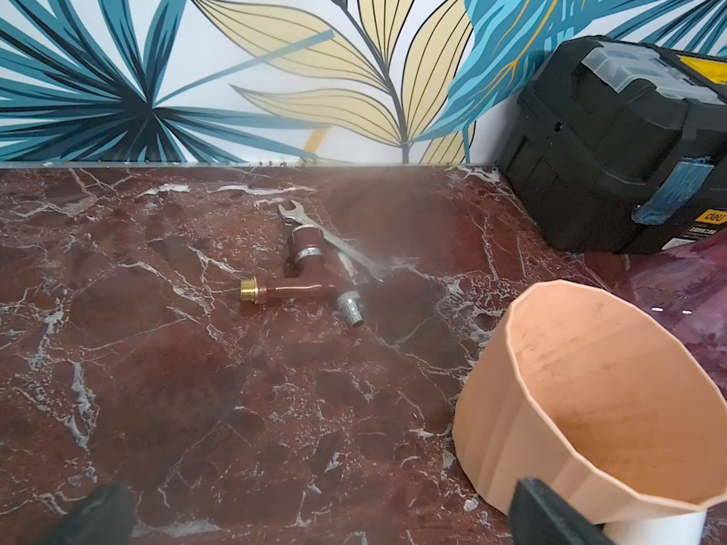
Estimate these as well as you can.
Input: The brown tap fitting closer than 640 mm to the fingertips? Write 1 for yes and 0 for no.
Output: 1
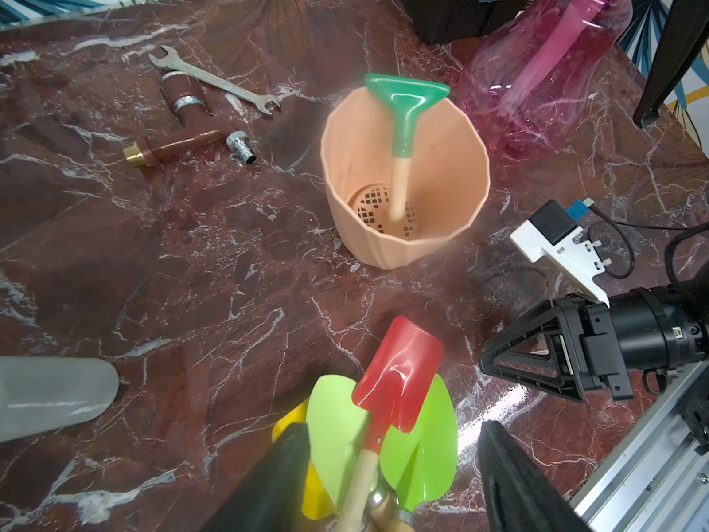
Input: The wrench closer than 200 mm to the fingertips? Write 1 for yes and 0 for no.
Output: 0
